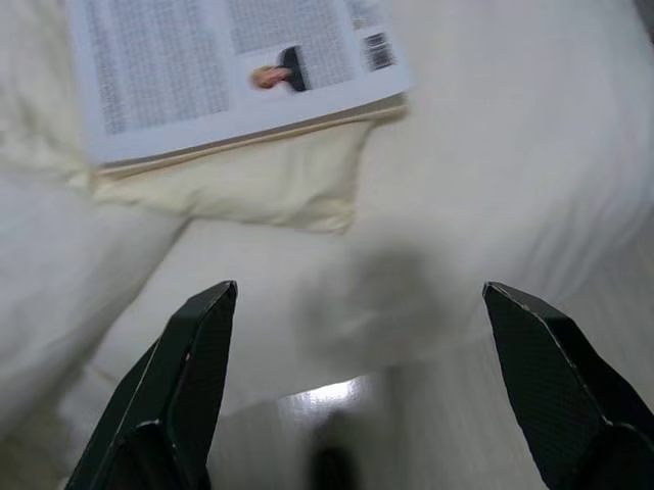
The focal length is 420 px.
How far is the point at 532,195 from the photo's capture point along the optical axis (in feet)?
0.86

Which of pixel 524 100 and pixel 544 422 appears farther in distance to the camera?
pixel 524 100

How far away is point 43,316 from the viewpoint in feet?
0.72

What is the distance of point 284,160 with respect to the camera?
0.786ft

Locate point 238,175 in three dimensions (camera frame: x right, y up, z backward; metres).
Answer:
(-0.052, 0.037, -0.240)

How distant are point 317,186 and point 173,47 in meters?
0.11

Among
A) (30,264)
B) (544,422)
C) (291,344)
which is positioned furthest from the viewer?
(291,344)

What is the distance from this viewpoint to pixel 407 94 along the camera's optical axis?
0.859 feet

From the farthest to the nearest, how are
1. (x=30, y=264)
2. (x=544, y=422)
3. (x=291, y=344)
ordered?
(x=291, y=344) → (x=30, y=264) → (x=544, y=422)

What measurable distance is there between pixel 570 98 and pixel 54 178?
1.020ft

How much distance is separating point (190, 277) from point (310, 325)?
0.09 meters

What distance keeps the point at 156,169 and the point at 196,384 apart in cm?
18.6

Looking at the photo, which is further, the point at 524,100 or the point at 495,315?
the point at 524,100

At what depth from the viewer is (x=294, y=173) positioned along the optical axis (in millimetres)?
241

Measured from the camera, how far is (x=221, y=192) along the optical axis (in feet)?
0.80

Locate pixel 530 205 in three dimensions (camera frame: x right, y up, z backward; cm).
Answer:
(13.2, 2.2, -26.5)

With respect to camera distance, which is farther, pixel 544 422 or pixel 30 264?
pixel 30 264

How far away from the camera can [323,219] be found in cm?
25.7

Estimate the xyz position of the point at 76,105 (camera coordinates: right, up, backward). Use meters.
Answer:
(-0.136, 0.072, -0.222)

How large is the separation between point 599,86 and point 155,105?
0.882 ft

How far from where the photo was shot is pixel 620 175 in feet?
0.85

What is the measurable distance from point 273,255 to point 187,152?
79mm

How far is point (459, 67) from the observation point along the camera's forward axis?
0.26 meters
